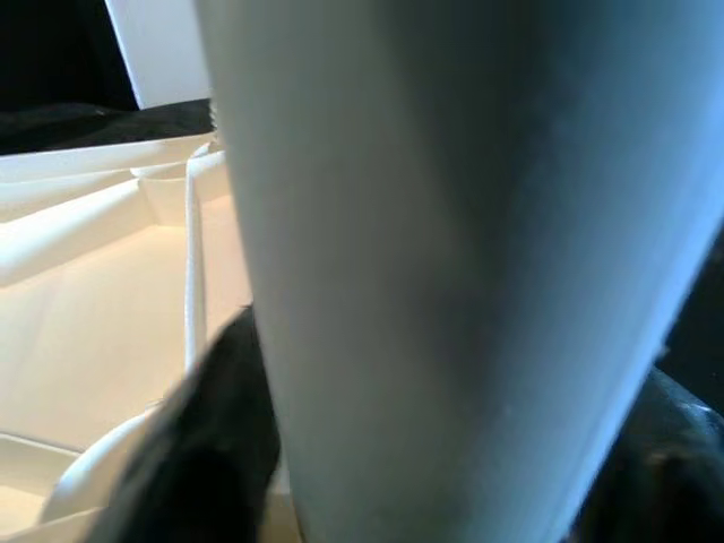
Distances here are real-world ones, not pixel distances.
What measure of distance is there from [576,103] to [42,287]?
0.263 meters

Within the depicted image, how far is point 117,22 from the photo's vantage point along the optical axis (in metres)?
0.480

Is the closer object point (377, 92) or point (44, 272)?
point (377, 92)

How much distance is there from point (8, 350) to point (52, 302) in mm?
32

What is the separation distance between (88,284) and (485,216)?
0.787ft

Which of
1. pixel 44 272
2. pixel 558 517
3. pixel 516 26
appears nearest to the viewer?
pixel 516 26

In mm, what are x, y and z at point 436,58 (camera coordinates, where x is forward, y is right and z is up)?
(41, 7, 19)

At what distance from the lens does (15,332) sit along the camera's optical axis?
0.207 meters

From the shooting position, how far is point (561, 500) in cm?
6.0

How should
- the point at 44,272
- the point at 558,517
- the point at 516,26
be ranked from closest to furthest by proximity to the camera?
the point at 516,26, the point at 558,517, the point at 44,272

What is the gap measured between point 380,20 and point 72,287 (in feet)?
0.793

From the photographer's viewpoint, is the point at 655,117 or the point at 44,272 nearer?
the point at 655,117

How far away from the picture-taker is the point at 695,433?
0.200 ft

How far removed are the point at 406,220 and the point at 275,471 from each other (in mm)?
43

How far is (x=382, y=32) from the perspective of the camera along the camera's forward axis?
0.041m

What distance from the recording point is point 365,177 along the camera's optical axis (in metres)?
0.046

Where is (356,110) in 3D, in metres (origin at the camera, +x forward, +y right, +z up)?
(0.044, 0.000, 0.015)

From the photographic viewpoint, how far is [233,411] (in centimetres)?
6.3

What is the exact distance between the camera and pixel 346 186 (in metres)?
0.048

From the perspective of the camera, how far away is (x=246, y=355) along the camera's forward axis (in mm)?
70

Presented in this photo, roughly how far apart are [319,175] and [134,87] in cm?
55.7

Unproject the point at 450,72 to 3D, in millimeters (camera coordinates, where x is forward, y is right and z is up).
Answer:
(41, 8, 17)

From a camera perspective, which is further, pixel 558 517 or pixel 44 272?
pixel 44 272
